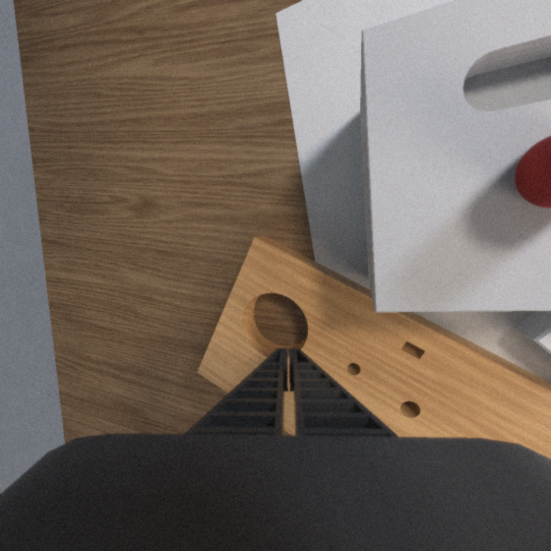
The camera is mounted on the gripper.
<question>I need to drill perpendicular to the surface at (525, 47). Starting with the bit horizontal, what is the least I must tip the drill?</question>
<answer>~0°</answer>
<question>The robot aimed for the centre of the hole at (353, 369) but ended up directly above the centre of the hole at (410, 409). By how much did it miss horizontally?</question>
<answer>~38 millimeters</answer>
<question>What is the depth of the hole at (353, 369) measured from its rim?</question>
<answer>~12 millimeters</answer>
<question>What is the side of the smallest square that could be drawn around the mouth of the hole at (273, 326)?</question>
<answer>~44 millimeters</answer>
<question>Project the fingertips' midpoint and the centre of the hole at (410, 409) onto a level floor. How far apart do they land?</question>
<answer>~73 millimeters</answer>
